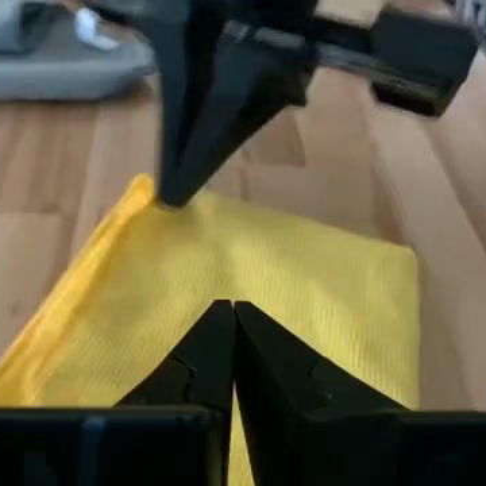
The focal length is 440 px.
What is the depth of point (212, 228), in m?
0.221
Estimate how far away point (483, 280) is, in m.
0.222
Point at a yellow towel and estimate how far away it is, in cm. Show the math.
Pixel: (165, 261)
Opposite edges: (53, 290), (416, 292)
Apparent size = √((416 - 53)² + (292 - 290)²) = 363 px
True size ≈ 17.1 cm
Distance = focal length × true size / apparent size = 440 × 17.1 / 363 = 20.7 cm
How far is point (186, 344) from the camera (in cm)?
7.8
